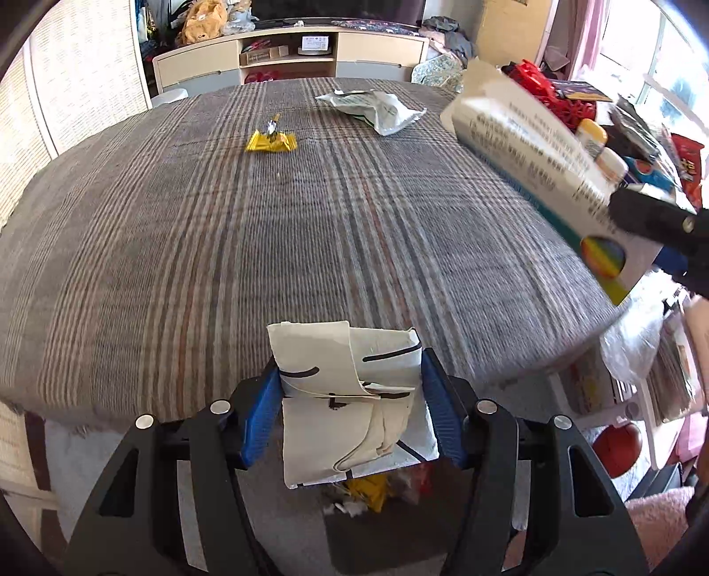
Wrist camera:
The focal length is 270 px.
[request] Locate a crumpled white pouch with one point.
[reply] x=377, y=109
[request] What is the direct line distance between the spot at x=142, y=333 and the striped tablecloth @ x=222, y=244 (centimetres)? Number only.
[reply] 7.8
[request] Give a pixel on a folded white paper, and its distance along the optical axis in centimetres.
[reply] x=350, y=399, 9.6 cm
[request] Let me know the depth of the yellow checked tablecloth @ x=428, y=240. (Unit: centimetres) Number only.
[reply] yellow checked tablecloth not found
